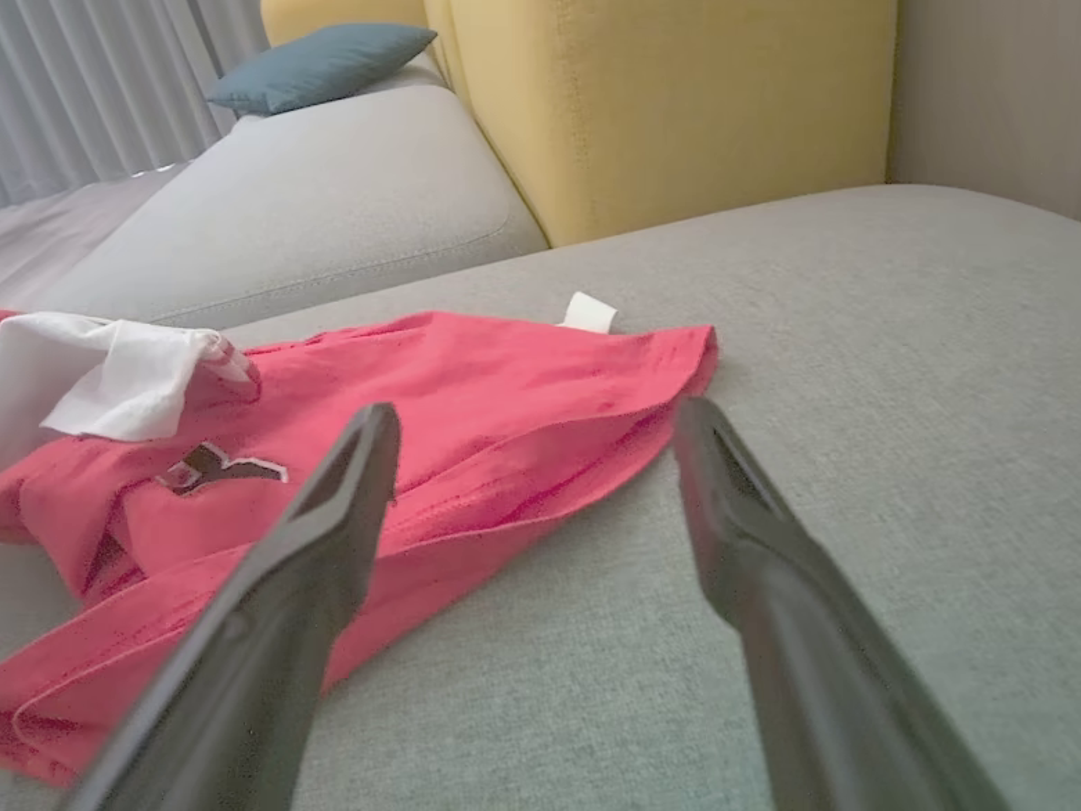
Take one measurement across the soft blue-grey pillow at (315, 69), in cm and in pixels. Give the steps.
Real size ≈ 55.2 cm
Edge pixels: (223, 106), (422, 27)
Size in the image = √((422 - 223)² + (106 - 27)²) = 214 px
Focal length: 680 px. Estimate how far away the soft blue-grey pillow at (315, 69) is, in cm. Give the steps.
Distance = focal length · real size / size in the image = 680 · 55.2 / 214 = 175.4 cm
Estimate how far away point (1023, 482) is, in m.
0.22
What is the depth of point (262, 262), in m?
0.67
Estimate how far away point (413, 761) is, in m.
0.18
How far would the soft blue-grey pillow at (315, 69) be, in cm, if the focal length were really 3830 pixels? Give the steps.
Distance = focal length · real size / size in the image = 3830 · 55.2 / 214 = 987.9 cm
